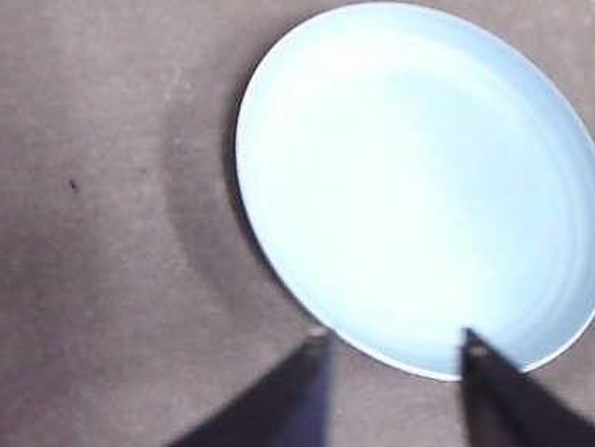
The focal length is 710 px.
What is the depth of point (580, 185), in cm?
39.9
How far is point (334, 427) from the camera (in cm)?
30.3
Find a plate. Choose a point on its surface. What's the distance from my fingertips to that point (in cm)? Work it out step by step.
Where the fingertips would meet: pixel (396, 352), depth ≈ 13.3 cm
Plate: pixel (423, 185), depth ≈ 36.7 cm
Ahead = object depth - fingertip depth = 36.7 - 13.3 = 23.4 cm
Right of the fingertips ≈ 1.4 cm
Down from the fingertips ≈ -3.9 cm
Total distance = √(ahead² + right² + down²) = √(23.4² + 1.4² + (-3.9)²) = 23.8 cm
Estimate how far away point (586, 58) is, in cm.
46.8
